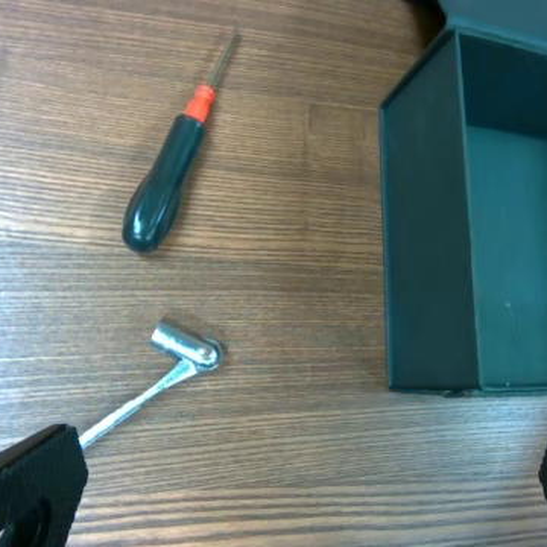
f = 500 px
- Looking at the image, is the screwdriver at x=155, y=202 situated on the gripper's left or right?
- Left.
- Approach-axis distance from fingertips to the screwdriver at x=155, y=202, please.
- Roughly 0.160 metres.
